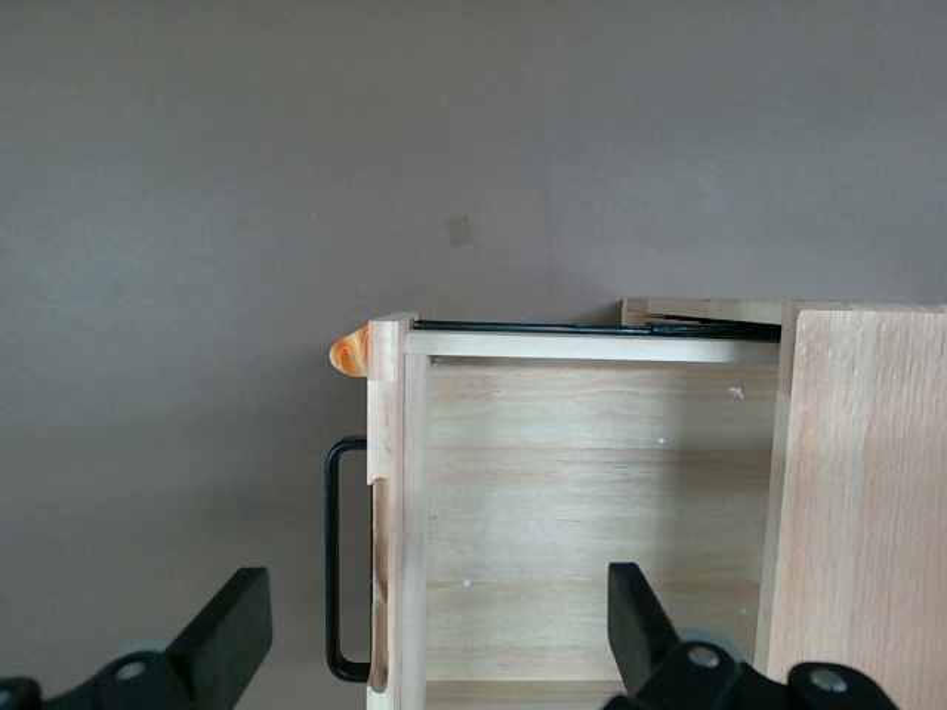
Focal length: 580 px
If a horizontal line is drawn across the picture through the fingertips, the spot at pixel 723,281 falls above it.
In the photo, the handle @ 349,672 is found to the left of the gripper.
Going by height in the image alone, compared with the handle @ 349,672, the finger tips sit higher.
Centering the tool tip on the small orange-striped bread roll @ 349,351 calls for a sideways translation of 11.7 cm to the left.
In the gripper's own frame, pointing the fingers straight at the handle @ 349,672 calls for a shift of 7.6 cm to the left and 19.8 cm down.
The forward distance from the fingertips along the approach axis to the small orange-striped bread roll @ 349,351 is 43.1 cm.
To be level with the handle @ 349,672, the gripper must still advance 20.3 cm.
